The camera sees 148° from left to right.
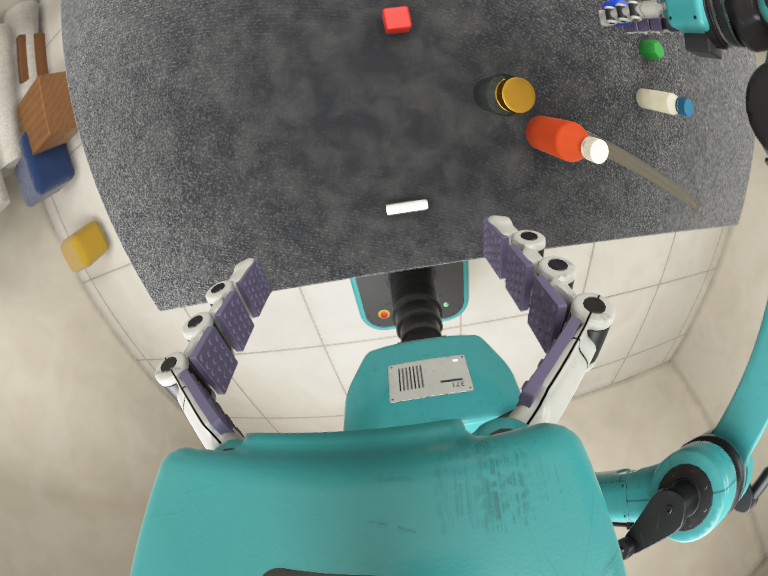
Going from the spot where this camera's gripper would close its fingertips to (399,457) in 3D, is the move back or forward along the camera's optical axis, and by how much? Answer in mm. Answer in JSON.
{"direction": "back", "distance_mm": 108}

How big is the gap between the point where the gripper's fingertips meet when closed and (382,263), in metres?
0.362

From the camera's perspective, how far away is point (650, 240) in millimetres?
1309

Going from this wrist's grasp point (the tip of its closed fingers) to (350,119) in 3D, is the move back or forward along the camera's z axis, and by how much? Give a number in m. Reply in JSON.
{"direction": "forward", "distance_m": 0.222}

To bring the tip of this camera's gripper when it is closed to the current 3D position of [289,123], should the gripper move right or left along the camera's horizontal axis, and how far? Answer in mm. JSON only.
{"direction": "left", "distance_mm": 129}

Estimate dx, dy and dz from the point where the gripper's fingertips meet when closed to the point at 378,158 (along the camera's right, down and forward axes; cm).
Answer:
(-0.1, -17.2, 25.7)

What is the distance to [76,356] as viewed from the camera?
4.024 ft

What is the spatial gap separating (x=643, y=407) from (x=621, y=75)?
2966 mm

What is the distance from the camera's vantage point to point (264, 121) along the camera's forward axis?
36.2 centimetres

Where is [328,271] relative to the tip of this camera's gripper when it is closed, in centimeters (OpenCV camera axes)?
(-9.1, -1.2, 36.7)

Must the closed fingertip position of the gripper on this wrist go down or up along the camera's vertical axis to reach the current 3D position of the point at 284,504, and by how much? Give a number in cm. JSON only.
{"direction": "down", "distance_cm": 4.9}

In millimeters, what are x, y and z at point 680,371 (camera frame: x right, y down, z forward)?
(3150, 887, 1929)

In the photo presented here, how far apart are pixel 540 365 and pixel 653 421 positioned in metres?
3.175

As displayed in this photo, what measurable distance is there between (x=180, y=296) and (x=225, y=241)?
20.0 centimetres

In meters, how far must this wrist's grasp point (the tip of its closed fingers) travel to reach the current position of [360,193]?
0.316

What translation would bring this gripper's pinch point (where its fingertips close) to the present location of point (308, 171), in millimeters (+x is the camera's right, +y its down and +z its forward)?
(-106, -158, 264)

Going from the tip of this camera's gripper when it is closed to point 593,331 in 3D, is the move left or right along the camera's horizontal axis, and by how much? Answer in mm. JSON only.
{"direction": "right", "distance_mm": 69}

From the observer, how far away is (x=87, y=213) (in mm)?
1101

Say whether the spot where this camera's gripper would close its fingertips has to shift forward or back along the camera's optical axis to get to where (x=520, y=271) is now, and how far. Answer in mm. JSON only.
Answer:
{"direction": "back", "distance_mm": 44}

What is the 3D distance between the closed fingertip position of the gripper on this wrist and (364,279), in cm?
100.4
